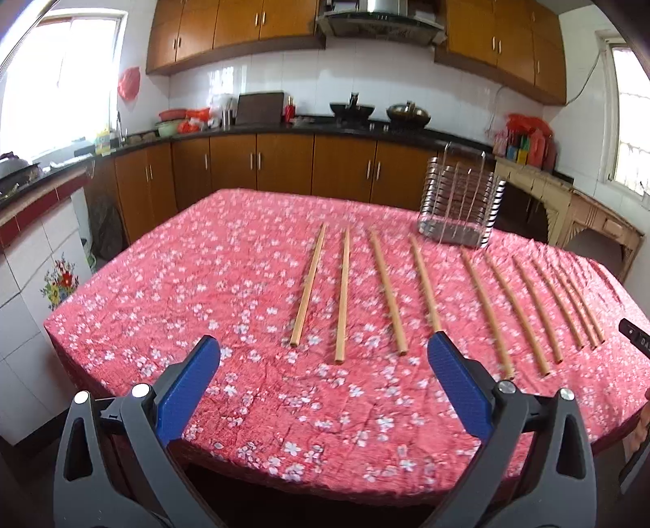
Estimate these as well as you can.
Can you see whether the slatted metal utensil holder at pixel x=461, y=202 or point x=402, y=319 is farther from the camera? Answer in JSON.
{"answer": "slatted metal utensil holder at pixel x=461, y=202"}
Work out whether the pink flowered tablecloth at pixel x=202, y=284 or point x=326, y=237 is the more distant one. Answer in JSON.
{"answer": "point x=326, y=237"}
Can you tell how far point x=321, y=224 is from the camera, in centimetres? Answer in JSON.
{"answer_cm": 41.7}
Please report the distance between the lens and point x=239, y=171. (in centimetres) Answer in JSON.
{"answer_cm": 155.7}
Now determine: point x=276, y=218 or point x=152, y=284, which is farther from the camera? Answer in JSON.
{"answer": "point x=276, y=218"}
